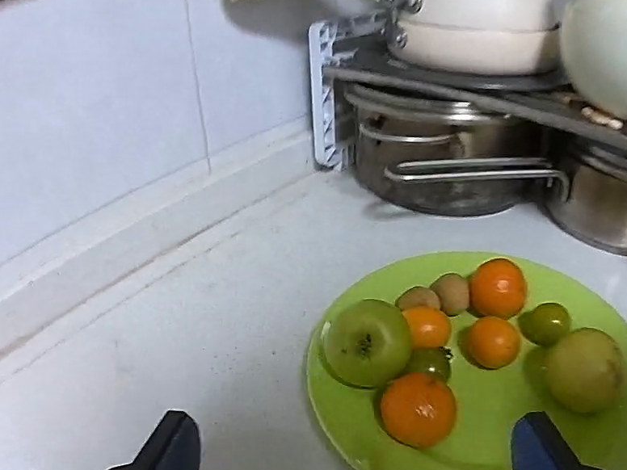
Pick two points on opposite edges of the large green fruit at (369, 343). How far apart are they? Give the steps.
True size ≈ 4.9 cm
Endpoints: (329, 366), (406, 323)
Size in pixels = sqrt((406 - 329)^2 + (366 - 323)^2) = 88 px
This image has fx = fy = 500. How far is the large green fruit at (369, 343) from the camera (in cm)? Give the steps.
Distance from the camera = focal length * true size / size in pixels = 500 * 4.9 / 88 = 27.8 cm
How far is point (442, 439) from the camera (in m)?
0.26
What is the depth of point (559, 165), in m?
0.42
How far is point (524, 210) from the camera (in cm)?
47.1
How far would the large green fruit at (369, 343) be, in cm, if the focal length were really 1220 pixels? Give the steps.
Distance from the camera = focal length * true size / size in pixels = 1220 * 4.9 / 88 = 67.9 cm
